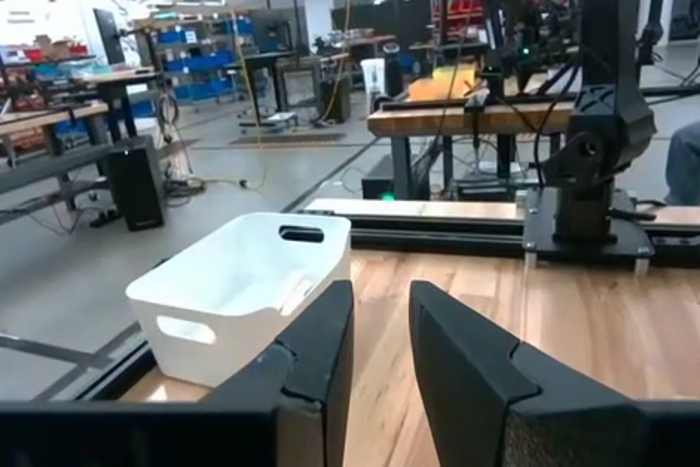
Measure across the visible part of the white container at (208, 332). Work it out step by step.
Physical span ≈ 21.9 cm
Edge pixels: (152, 348), (349, 224)
Span in the image = √((349 − 152)² + (348 − 224)²) = 233 px
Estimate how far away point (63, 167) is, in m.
3.341
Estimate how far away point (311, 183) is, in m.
3.814
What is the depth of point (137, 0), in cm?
490.9
